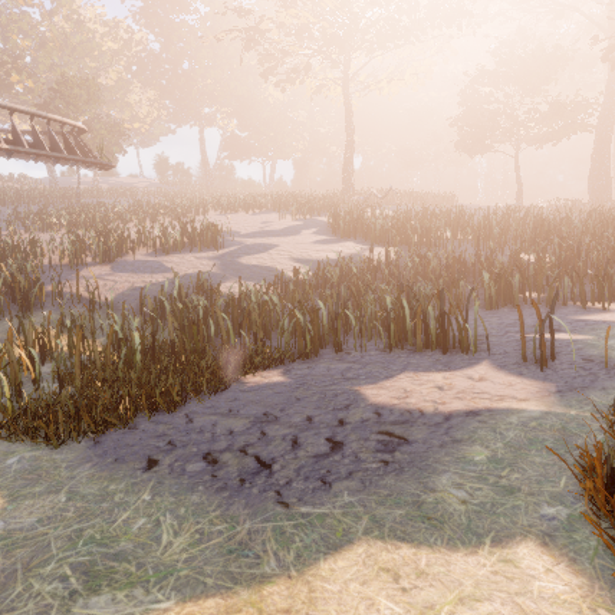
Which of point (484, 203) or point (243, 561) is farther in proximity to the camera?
point (484, 203)

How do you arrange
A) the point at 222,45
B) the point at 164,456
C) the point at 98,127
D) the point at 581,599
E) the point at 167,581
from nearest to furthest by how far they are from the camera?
the point at 581,599, the point at 167,581, the point at 164,456, the point at 98,127, the point at 222,45

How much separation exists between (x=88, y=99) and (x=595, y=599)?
46.8m

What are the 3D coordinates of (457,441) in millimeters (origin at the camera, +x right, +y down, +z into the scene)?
(1588, 1395, 5260)

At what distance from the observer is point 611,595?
3178 mm

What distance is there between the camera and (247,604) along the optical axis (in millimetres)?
3183

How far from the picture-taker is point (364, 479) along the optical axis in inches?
181

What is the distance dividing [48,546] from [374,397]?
168 inches

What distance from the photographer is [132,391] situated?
6.63m

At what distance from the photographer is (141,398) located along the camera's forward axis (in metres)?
6.81

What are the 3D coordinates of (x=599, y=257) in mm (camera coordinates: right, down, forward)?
(9265, -1689, 15166)

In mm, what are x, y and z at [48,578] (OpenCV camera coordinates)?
(-1881, 1923, 3472)

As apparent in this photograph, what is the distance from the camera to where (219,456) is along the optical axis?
5231 mm

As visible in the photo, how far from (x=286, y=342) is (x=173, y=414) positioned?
2.87 m

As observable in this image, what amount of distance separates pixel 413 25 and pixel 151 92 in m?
39.9

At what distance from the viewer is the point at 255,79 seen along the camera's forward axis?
63.7m

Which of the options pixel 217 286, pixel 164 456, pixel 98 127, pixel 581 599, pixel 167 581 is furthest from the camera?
pixel 98 127

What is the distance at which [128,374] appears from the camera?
25.3 feet

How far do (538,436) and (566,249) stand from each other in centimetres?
1392

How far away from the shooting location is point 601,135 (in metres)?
34.9

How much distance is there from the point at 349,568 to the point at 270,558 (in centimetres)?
57

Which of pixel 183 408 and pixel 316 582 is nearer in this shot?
pixel 316 582

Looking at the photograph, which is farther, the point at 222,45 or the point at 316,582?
the point at 222,45
